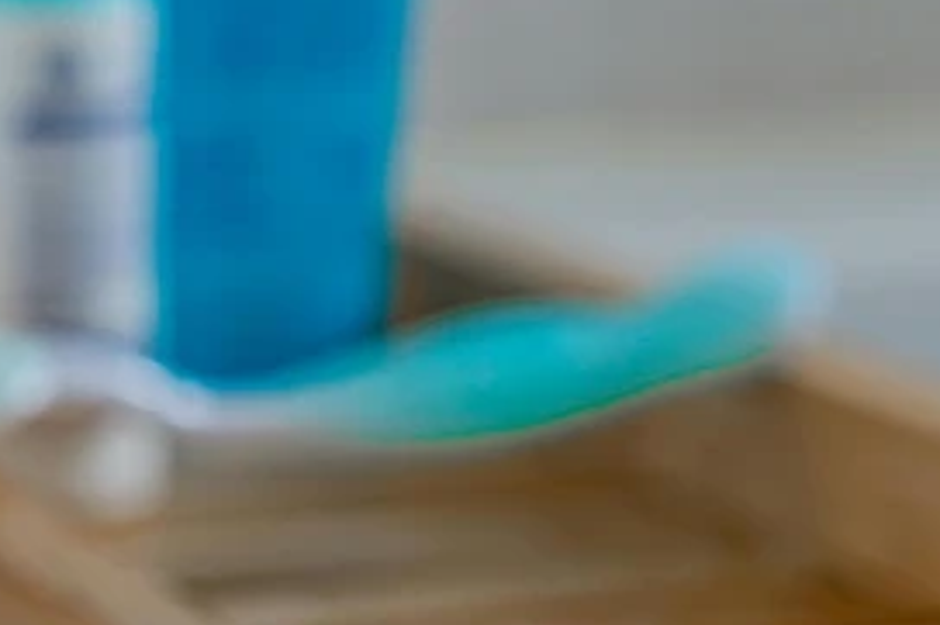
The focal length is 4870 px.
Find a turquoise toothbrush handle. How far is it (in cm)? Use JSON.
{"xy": [551, 360], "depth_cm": 83.4}
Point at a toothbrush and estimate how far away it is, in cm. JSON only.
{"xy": [336, 395], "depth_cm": 83.4}
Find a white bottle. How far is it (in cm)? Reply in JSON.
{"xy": [32, 56], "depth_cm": 80.0}
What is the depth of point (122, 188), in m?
0.813
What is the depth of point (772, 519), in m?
0.830
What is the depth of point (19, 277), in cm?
81.1
